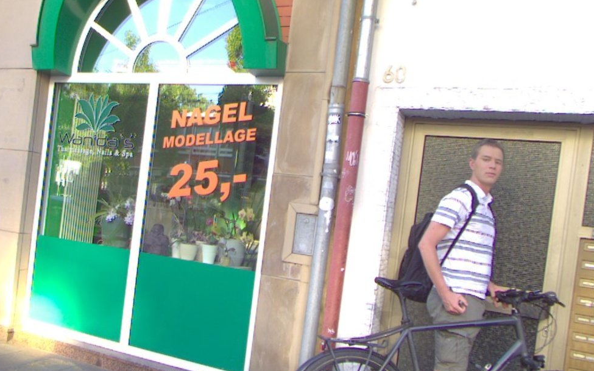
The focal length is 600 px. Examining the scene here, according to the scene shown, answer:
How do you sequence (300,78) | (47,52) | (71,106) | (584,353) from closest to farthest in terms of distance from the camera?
1. (584,353)
2. (300,78)
3. (47,52)
4. (71,106)

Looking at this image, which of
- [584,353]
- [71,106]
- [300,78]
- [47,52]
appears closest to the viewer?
[584,353]

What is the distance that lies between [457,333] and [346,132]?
1516 millimetres

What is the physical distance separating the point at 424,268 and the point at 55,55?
3.51 meters

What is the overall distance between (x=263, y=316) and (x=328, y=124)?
1410 mm

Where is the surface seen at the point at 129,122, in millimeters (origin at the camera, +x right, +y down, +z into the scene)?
(-3238, -1172, 11379)

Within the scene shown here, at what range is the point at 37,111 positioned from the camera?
5.26m

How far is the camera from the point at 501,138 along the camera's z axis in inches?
169

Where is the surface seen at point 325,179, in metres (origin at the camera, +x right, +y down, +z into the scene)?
(0.19, -0.04, 4.29)

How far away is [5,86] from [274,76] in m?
2.66

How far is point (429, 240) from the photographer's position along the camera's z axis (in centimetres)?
368

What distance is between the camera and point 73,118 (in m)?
5.55

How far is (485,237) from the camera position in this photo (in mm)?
3730

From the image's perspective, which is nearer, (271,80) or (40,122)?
(271,80)

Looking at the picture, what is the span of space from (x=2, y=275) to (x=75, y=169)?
3.86 ft

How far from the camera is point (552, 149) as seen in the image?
4164mm

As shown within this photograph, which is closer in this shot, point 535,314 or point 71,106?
point 535,314

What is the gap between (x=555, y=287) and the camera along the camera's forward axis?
13.4 ft

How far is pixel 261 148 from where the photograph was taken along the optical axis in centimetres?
1234

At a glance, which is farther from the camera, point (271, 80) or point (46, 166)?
point (46, 166)

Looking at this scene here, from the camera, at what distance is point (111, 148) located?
506 centimetres

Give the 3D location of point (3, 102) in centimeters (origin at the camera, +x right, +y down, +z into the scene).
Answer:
(-273, -75, 534)

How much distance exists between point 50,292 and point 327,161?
2792 millimetres
